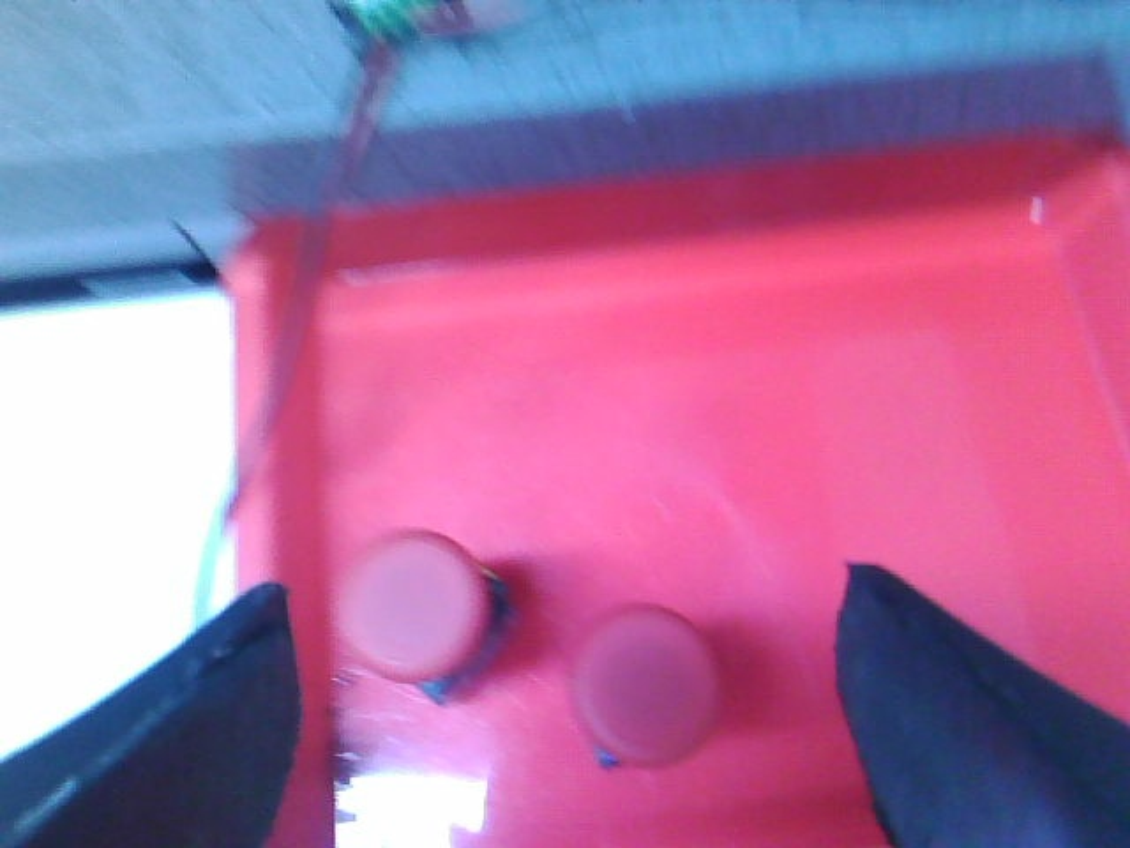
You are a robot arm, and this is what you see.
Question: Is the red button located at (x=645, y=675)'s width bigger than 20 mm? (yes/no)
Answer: Yes

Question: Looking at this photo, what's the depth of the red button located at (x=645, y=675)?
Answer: Around 215 mm

